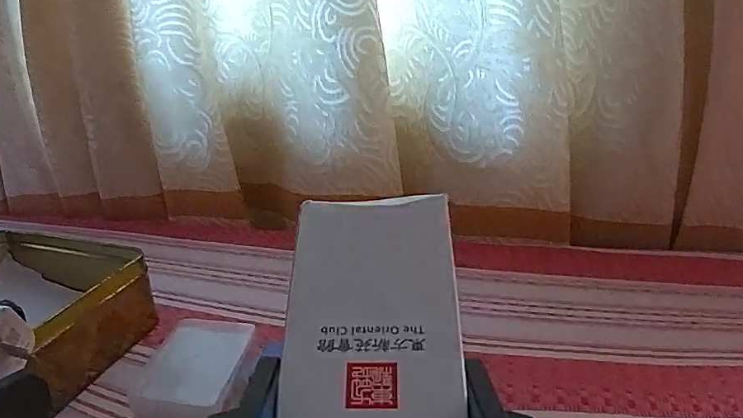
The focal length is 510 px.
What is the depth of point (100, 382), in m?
0.27
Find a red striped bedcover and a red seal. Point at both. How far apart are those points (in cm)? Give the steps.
Red striped bedcover: at (732, 415), depth ≈ 21.6 cm
Red seal: at (372, 386), depth ≈ 10.3 cm
Gap across the image ≈ 21.3 cm
Depth gap = 21.6 - 10.3 = 11.3 cm
Total distance = sqrt(gap across the image^2 + depth gap^2) = sqrt(21.3^2 + 11.3^2) = 24.1 cm
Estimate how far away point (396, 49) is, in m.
0.42
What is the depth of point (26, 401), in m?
0.12
